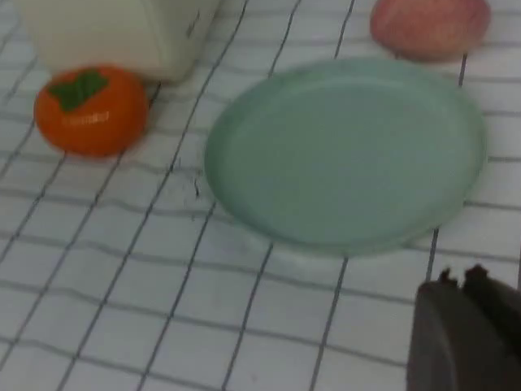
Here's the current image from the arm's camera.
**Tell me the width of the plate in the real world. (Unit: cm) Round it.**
About 19 cm, judging by the image.

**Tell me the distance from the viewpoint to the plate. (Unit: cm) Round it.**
I'd estimate 51 cm.

